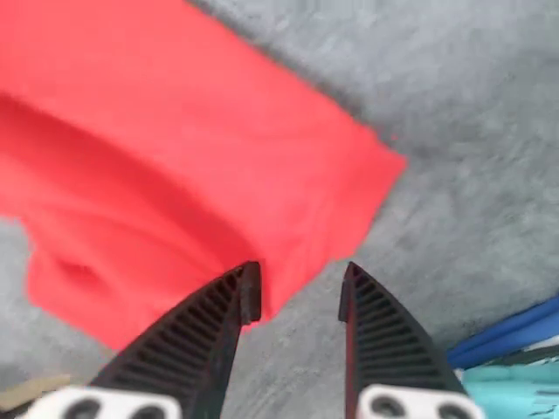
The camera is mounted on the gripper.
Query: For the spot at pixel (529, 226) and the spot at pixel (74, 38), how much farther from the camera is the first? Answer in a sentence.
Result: The additional distance from the camera to the spot at pixel (529, 226), beyond the spot at pixel (74, 38), is 39 mm.
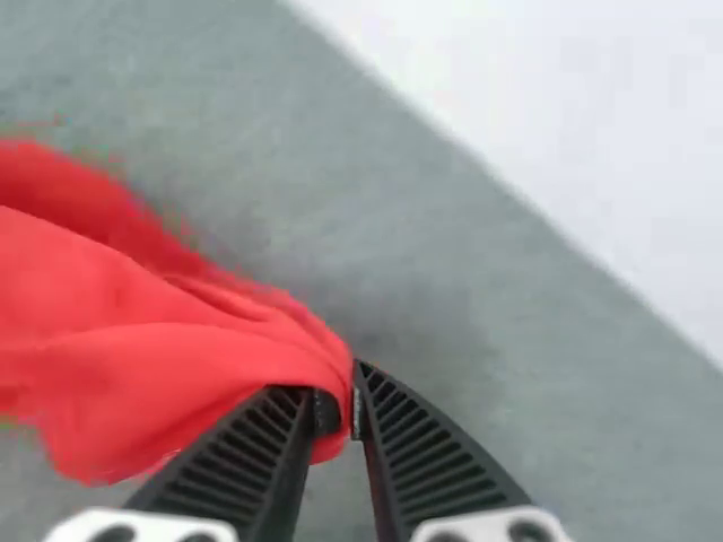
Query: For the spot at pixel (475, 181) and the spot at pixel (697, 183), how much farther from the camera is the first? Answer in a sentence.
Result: The additional distance from the camera to the spot at pixel (475, 181), beyond the spot at pixel (697, 183), is 82 mm.
